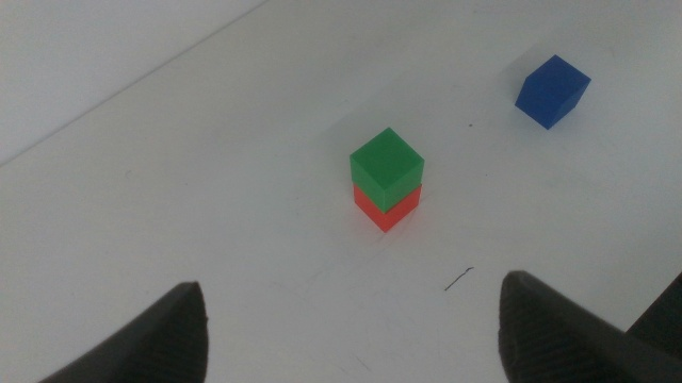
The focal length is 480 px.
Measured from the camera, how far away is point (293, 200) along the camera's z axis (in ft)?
1.787

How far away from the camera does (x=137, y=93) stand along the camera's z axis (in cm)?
64.5

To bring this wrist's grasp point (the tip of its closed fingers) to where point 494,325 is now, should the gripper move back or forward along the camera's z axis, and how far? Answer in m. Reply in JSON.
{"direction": "forward", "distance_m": 0.342}

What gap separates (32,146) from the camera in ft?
2.015

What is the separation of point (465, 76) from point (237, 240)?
34.3cm

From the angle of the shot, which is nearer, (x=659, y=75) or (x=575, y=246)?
(x=575, y=246)

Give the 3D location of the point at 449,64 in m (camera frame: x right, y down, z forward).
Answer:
(0.131, -0.166, 0.618)

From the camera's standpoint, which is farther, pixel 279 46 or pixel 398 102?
pixel 279 46

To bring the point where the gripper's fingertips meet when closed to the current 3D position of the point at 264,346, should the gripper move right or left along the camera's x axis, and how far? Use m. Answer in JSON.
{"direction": "left", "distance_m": 0.083}

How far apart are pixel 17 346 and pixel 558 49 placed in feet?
2.299

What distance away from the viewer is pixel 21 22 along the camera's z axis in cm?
49.9

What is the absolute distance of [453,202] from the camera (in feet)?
1.720

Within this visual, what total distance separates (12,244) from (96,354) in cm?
57.8

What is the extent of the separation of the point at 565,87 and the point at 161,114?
48.2cm

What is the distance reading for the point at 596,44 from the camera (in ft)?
1.986

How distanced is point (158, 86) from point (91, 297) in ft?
0.945

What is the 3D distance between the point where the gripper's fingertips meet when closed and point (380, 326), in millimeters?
367

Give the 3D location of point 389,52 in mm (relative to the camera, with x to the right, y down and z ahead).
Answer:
(57, -187, 638)

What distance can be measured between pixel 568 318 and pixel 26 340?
22.21 inches

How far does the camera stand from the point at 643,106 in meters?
0.554

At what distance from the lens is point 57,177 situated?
0.590 m

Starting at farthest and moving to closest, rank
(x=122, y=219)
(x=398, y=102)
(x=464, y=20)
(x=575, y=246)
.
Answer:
(x=464, y=20) > (x=398, y=102) > (x=122, y=219) > (x=575, y=246)

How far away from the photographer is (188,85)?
0.644 metres

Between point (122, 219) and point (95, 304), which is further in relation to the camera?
point (122, 219)

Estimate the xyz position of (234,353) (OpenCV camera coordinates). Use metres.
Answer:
(-0.108, 0.156, 0.470)

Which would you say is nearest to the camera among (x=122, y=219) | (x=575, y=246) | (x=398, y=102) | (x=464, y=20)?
(x=575, y=246)

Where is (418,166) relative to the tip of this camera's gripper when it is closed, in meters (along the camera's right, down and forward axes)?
(0.060, -0.053, 0.307)
